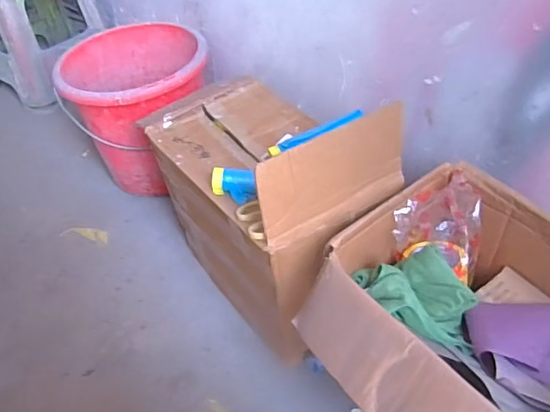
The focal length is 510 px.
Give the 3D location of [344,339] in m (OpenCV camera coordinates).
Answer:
(0.091, 0.175, 0.661)

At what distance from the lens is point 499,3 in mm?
704

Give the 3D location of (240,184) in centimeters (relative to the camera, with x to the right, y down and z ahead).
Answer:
(-5.4, -3.4, 79.8)

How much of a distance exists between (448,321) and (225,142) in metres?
0.487

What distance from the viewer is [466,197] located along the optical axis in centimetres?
80.0

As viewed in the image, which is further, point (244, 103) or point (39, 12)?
point (39, 12)

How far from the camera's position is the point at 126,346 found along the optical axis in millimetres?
1007

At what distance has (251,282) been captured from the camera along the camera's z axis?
0.902 meters

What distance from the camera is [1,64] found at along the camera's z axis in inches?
70.54

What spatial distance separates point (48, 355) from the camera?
1000mm

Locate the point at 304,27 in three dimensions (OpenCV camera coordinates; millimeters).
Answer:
(60, -371, 1063)

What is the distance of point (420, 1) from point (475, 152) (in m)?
0.253

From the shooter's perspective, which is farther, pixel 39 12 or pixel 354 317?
pixel 39 12

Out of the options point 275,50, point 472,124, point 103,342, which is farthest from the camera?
point 275,50

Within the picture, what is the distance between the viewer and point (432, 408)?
57.4 centimetres

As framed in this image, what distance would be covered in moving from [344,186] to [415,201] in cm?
11.8

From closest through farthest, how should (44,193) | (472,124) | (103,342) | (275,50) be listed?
(472,124)
(103,342)
(275,50)
(44,193)

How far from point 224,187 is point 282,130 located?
203mm

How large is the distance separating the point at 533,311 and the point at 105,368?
2.482ft

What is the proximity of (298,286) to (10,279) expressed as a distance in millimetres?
780

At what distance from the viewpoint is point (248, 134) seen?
943 mm

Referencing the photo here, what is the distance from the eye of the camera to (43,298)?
1.129m
